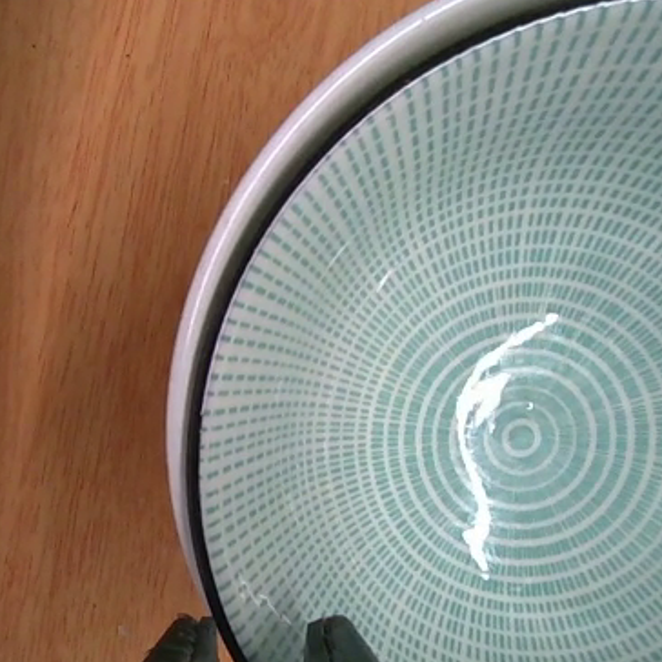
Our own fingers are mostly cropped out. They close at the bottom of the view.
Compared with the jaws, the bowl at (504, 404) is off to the right.
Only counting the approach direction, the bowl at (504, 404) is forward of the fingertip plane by 6 centimetres.
